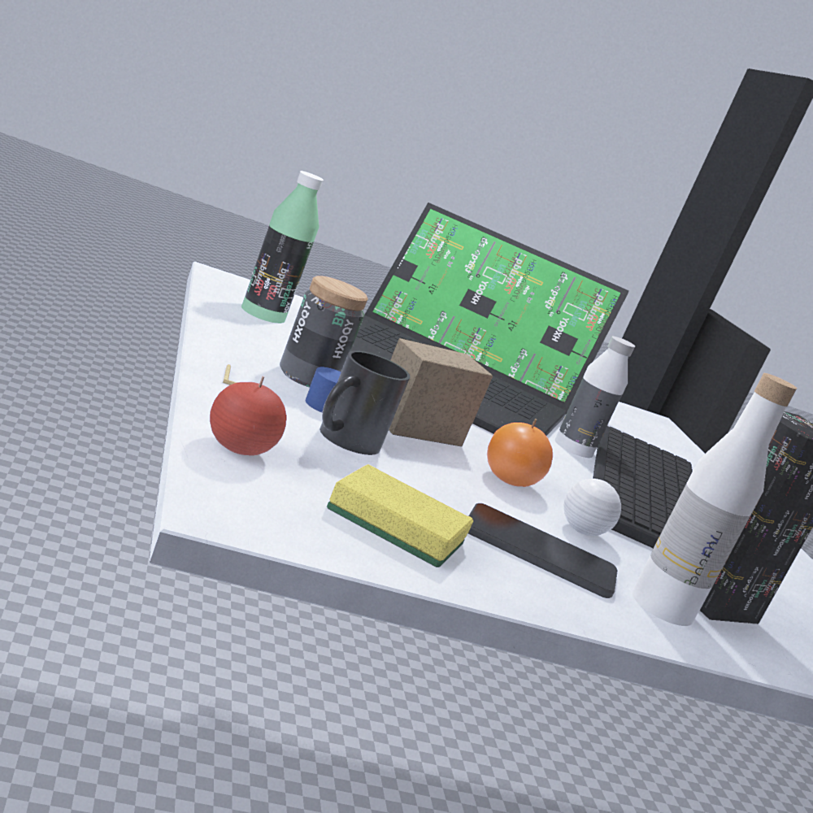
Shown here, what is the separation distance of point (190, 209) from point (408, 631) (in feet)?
11.58

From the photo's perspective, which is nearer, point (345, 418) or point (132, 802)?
point (345, 418)

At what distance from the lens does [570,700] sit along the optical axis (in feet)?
7.12

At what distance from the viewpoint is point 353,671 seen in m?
1.97

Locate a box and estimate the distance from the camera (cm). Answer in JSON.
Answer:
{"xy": [438, 393], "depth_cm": 111.2}

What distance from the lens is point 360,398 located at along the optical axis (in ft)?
3.30

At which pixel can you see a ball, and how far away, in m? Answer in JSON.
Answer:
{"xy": [592, 506], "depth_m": 1.020}

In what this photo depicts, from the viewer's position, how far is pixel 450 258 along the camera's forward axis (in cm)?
150.6

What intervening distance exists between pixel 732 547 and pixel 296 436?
412 mm

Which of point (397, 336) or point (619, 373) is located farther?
point (397, 336)

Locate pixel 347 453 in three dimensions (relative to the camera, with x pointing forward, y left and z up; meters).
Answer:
(1.014, 0.057, -0.045)

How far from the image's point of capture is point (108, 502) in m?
2.21

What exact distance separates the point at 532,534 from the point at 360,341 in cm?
46.7

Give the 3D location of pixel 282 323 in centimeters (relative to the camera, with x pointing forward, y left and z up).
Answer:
(134.5, 15.9, 10.7)

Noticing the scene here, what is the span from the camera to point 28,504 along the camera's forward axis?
2.08m

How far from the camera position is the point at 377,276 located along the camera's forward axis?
543.2 centimetres

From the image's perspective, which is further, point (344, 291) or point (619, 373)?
point (619, 373)

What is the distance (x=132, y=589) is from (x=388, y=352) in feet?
2.82

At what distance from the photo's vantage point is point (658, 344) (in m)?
4.29
